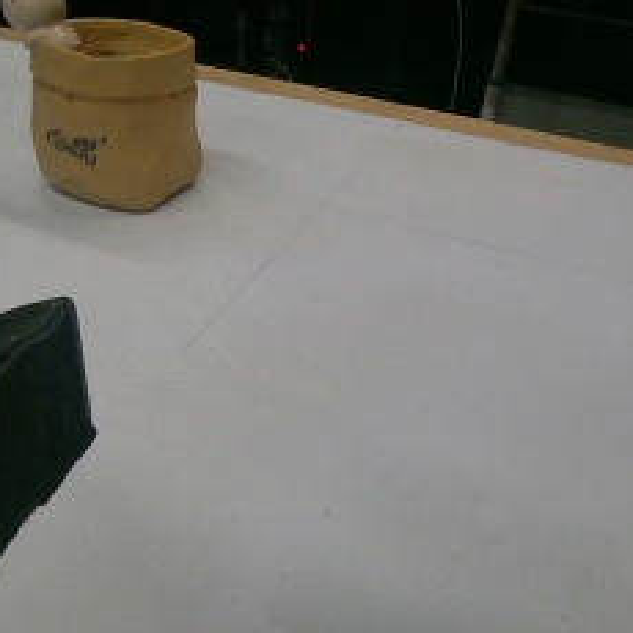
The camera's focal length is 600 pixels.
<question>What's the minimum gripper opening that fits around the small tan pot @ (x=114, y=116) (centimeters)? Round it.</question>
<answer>I'd say 8 cm.</answer>
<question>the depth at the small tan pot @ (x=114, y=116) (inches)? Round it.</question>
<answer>It's 11 in away.</answer>
